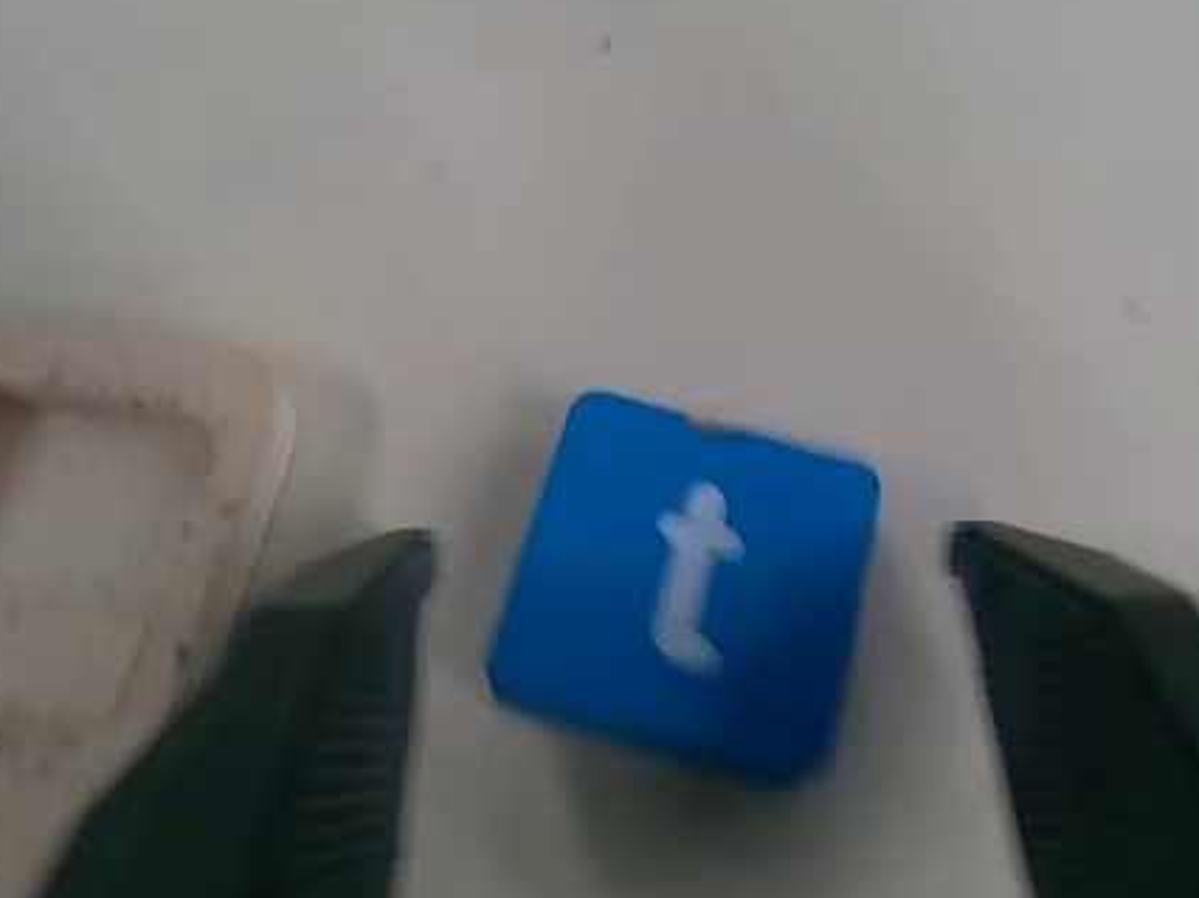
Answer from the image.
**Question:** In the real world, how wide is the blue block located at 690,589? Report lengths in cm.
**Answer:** 3.1 cm

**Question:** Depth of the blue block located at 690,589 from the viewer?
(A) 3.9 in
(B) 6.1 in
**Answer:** A

